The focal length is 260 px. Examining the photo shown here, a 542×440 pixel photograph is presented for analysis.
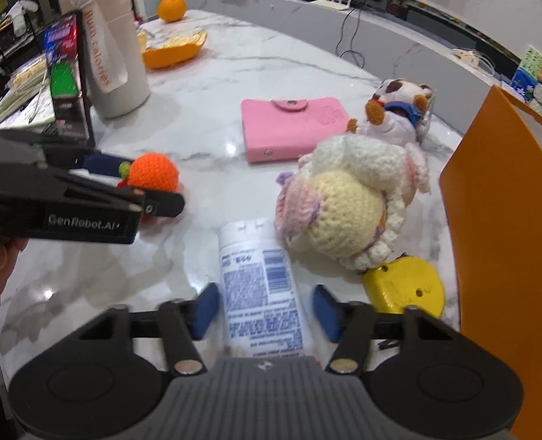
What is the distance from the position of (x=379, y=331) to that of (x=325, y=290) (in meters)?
0.045

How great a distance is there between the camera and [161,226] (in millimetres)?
192

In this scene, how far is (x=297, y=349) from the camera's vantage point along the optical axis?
0.134 m

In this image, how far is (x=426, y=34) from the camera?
0.982 metres

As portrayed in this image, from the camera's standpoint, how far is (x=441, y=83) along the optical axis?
35.45 inches

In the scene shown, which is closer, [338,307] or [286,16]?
[338,307]

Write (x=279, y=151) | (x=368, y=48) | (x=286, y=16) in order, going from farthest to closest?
(x=286, y=16), (x=368, y=48), (x=279, y=151)

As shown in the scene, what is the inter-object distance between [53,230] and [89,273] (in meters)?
0.097

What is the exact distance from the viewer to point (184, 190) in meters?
0.211

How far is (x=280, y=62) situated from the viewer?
1.154 ft

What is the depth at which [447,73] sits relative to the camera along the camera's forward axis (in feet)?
2.770

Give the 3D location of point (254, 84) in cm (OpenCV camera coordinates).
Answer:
(-2.1, -17.5, 30.8)

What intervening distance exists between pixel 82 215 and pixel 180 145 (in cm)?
15.9

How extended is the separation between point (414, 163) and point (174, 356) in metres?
0.138

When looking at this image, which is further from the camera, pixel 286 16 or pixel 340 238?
pixel 286 16

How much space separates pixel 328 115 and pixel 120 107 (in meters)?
0.241

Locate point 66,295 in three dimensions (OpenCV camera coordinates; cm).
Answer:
(-16.1, 5.8, 15.5)

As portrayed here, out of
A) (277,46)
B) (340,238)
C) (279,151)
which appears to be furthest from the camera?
(277,46)

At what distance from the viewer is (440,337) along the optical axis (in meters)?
0.067

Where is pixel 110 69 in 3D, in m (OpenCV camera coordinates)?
(-0.158, -0.151, 0.195)

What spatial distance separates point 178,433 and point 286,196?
0.119 m

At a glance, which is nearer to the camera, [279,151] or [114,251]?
[114,251]

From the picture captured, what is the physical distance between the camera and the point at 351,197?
0.432 feet
